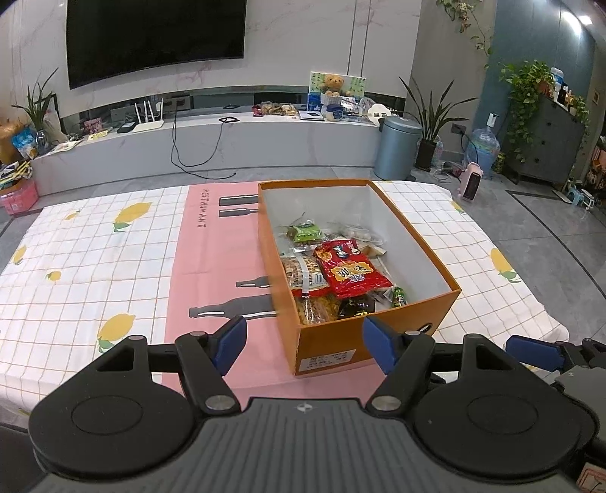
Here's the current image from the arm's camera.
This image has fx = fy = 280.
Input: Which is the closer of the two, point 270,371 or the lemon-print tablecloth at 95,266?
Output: Point 270,371
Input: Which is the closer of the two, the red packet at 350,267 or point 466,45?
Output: The red packet at 350,267
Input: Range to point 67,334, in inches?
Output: 12.8 inches
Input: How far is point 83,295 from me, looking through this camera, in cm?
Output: 38.8 centimetres
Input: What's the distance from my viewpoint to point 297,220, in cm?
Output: 54.1 centimetres
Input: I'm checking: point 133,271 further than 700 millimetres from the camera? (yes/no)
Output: No
